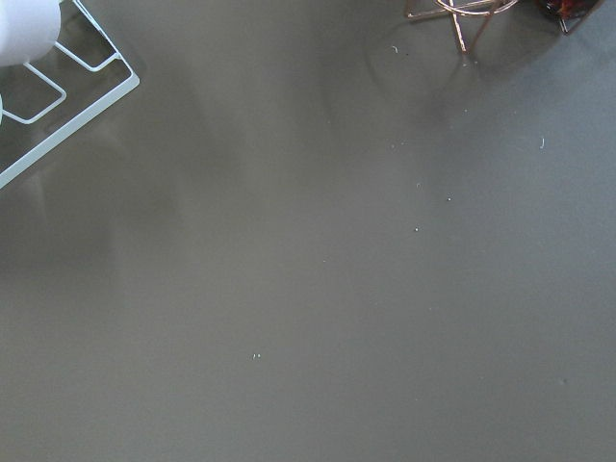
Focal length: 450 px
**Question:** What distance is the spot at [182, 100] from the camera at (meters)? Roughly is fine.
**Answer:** About 0.39 meters

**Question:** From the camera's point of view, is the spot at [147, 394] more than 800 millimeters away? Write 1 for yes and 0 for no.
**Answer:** 0

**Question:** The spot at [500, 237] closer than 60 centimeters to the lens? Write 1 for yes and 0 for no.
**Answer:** 1

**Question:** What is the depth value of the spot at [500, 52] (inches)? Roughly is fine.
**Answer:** About 15 inches

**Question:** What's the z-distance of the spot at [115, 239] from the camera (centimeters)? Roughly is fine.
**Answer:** About 38 centimeters

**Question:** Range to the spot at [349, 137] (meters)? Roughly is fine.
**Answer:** About 0.38 meters

